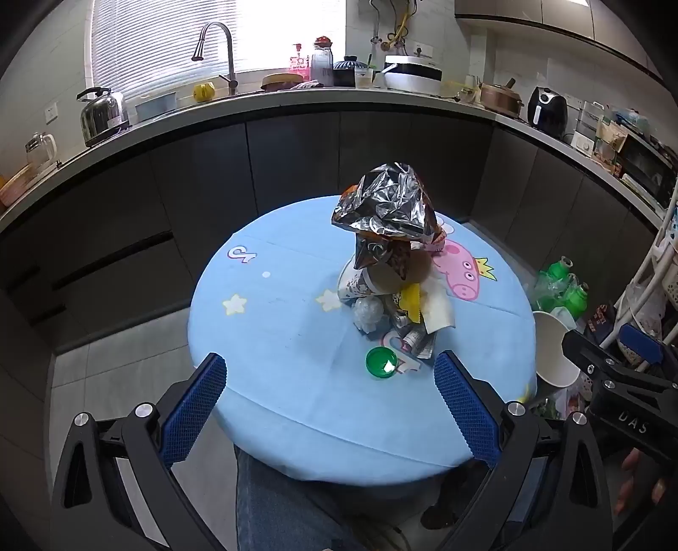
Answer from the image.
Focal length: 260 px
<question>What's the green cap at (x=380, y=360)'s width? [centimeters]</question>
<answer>Looks like 4 cm.</answer>
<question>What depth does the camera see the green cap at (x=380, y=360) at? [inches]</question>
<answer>Estimated at 12 in.</answer>
